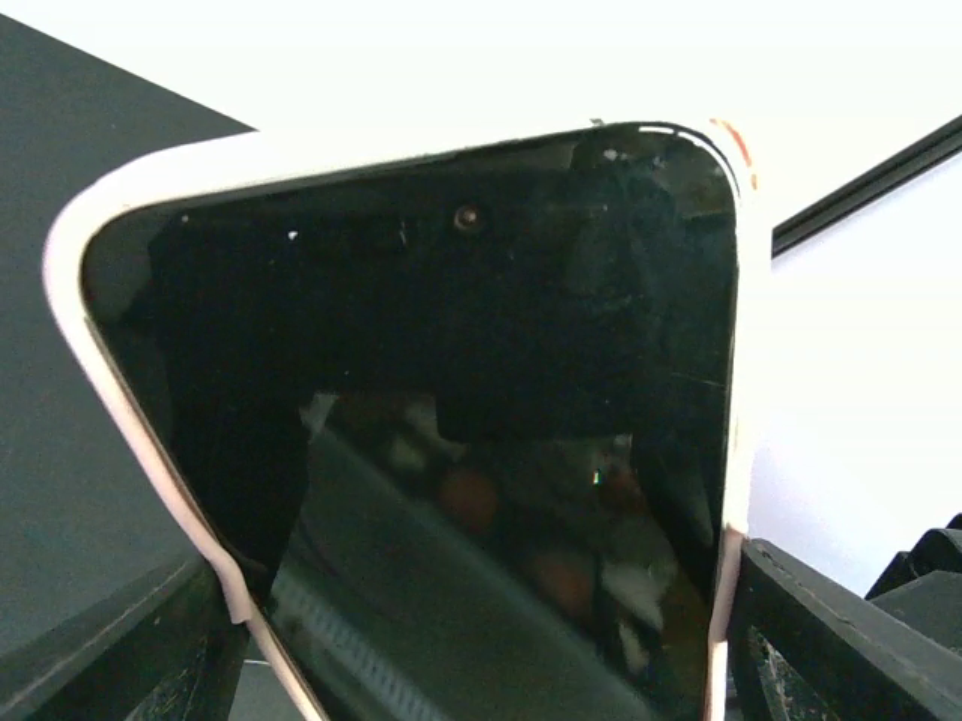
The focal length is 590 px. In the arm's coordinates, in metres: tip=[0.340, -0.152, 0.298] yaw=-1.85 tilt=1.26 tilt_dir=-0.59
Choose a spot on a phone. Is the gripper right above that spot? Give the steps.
Phone: pixel (450, 451)
Where the gripper would land: (486, 569)
Offset right in the picture ≈ -0.020 m
Offset up in the picture ≈ 0.008 m
Picture right, in the arm's axes = (cos(yaw), sin(yaw)) = (cos(-1.85), sin(-1.85)) = (-0.276, -0.961)
Picture up, in the arm's axes = (-sin(yaw), cos(yaw)) = (0.961, -0.276)
Move = offset right * picture right + offset up * picture up = -0.020 * (-0.276, -0.961) + 0.008 * (0.961, -0.276) = (0.013, 0.017) m
Target = tip + move = (0.340, -0.152) + (0.013, 0.017) = (0.353, -0.135) m
Distance to move = sqrt(0.013^2 + 0.017^2) = 0.021 m
Lined up (within 0.02 m)? 0.021 >= 0.02, so no
